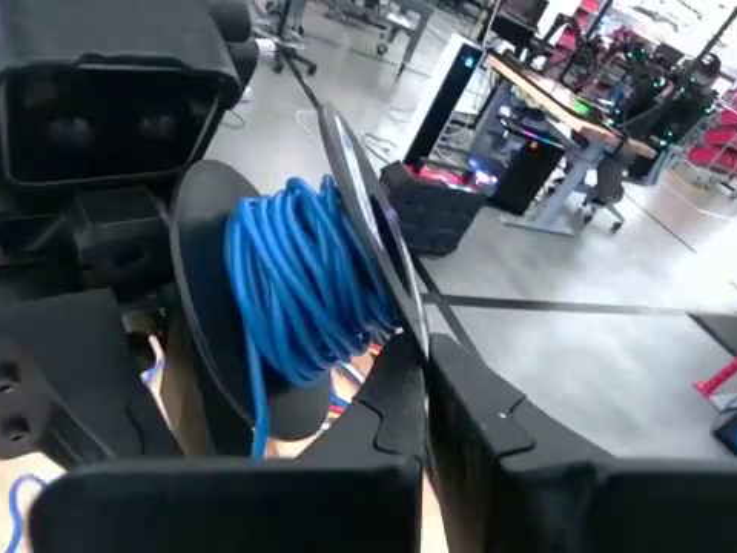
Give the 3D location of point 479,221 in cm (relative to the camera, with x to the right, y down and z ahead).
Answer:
(69.2, -34.0, 305.2)

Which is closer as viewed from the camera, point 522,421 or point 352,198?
point 522,421

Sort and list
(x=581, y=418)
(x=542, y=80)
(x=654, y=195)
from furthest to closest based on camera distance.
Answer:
(x=654, y=195) → (x=542, y=80) → (x=581, y=418)

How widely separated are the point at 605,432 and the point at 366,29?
4.800 meters

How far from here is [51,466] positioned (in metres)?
0.363

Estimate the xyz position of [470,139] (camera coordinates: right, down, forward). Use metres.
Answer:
(0.741, -0.998, 3.554)

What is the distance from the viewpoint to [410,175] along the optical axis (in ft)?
6.854

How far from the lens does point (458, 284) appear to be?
2.359 m

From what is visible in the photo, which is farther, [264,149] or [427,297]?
[264,149]

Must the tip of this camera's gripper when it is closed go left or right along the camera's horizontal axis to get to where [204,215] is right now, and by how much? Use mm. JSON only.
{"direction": "left", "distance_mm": 53}

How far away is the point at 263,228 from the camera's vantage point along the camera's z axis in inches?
4.48

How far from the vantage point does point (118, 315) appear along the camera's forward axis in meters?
0.134

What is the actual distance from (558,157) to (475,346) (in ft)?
5.619

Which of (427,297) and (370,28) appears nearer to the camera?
(427,297)

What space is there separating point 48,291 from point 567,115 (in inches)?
118.62

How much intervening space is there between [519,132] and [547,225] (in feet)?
2.287

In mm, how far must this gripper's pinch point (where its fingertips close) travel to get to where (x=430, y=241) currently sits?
2304

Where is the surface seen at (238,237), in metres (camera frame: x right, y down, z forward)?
(-0.030, -0.009, 0.116)

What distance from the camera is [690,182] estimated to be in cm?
557.9

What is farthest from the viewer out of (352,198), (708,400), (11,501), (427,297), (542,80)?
(542,80)

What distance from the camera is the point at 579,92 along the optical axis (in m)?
3.330

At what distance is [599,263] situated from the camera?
3296mm

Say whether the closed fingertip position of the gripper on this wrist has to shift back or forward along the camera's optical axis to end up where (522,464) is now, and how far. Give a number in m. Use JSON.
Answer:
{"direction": "back", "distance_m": 0.054}

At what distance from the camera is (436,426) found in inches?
3.36

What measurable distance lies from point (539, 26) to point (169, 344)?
3.953 meters

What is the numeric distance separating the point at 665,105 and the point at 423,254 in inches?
79.46

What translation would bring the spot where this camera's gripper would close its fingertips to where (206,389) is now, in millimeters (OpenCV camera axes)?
(-56, 13, 24)
